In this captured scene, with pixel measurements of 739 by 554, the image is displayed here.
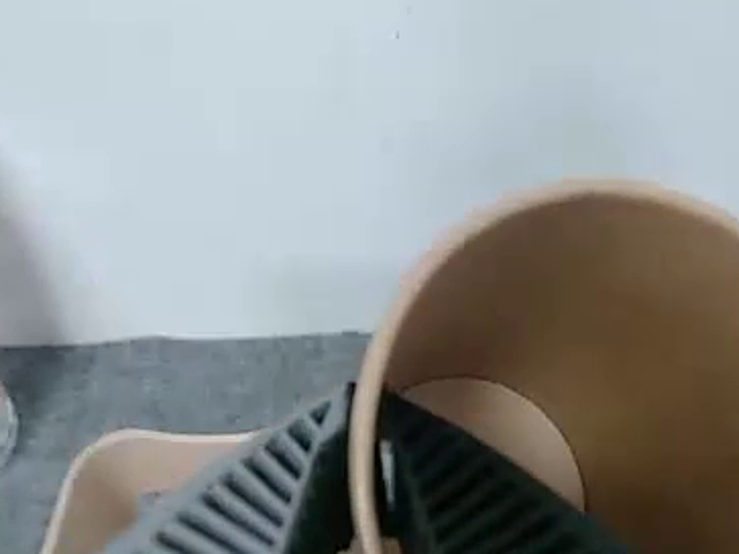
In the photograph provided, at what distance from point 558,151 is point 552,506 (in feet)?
1.077

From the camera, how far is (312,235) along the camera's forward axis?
44.4 cm

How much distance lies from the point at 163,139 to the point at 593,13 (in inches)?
7.35

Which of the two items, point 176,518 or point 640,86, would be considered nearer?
point 176,518

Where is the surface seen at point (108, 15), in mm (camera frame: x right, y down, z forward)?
(-100, -100, 357)

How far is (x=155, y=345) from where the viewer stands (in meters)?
0.452

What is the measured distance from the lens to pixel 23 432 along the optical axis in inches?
16.84

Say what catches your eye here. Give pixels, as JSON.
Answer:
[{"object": "brown paper cup", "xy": [656, 396]}]

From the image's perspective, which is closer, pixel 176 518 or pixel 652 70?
pixel 176 518

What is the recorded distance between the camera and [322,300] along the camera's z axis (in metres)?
0.477

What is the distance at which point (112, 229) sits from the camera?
435mm

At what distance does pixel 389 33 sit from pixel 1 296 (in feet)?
0.784

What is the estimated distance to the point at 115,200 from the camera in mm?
423

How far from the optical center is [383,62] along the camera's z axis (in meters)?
0.374

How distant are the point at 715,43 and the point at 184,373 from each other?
0.275m

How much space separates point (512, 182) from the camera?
0.424 metres

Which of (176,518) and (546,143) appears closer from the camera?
(176,518)

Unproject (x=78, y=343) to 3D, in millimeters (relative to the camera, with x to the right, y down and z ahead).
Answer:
(-151, 34, 491)
